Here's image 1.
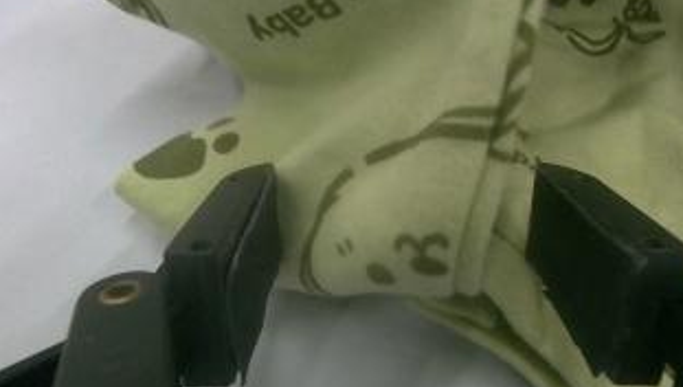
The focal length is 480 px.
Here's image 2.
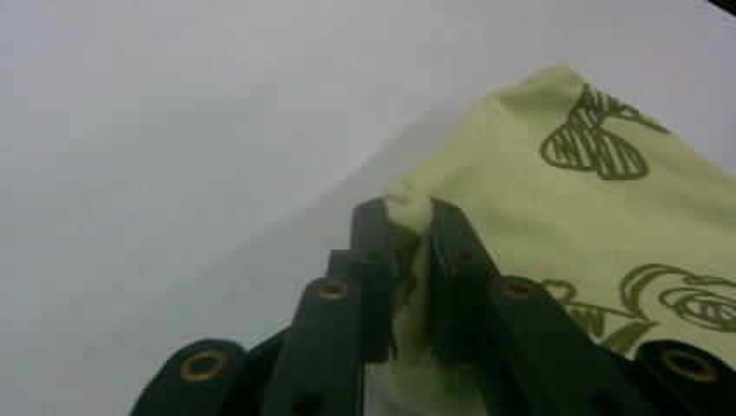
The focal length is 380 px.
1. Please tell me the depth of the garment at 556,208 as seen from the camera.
139 millimetres
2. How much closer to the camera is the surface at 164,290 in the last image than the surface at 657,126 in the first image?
42 millimetres
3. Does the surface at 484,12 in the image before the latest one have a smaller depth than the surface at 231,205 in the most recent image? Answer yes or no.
yes
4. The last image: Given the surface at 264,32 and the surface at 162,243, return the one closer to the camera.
the surface at 162,243
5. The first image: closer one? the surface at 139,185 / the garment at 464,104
the garment at 464,104
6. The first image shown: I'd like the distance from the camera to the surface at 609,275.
69 millimetres
